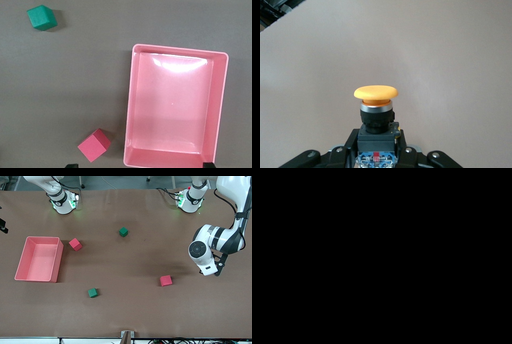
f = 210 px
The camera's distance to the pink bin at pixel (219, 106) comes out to 543 mm.
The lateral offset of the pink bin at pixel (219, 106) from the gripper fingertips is 180 mm to the right.
